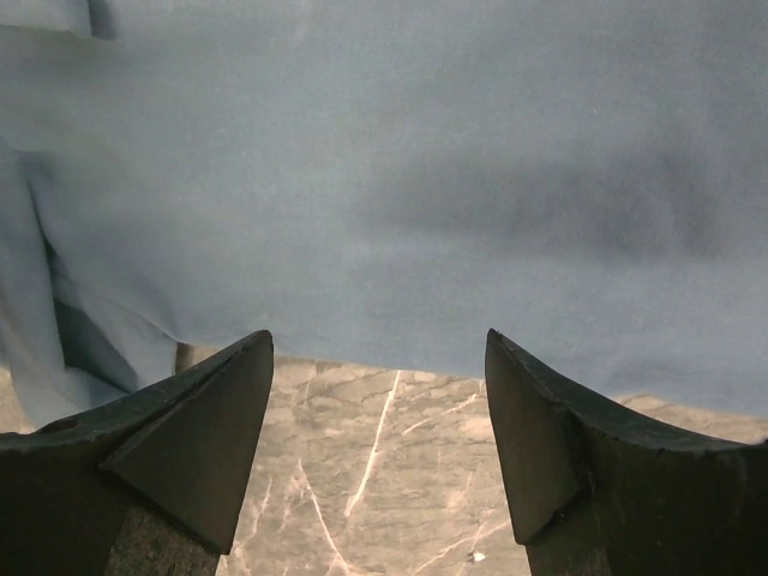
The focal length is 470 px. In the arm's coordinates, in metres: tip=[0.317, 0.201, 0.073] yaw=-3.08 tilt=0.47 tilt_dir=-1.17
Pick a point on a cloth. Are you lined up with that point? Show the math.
Cloth: pixel (377, 183)
Going straight down, the gripper lands at: (405, 270)
Error right in the image ≈ -0.012 m
Error up in the image ≈ 0.038 m
Image right, in the arm's axes = (cos(yaw), sin(yaw)) = (cos(-3.08), sin(-3.08)) = (-0.998, -0.062)
Image up, in the arm's axes = (-sin(yaw), cos(yaw)) = (0.062, -0.998)
Move = error right × image right + error up × image up = -0.012 × (-0.998, -0.062) + 0.038 × (0.062, -0.998) = (0.014, -0.037) m
Target = tip + move = (0.317, 0.201) + (0.014, -0.037) = (0.331, 0.164) m
Length of the move = √(0.014² + (-0.037)²) = 0.040 m
Lined up (within 0.02 m)? 0.040 ≥ 0.02, so no
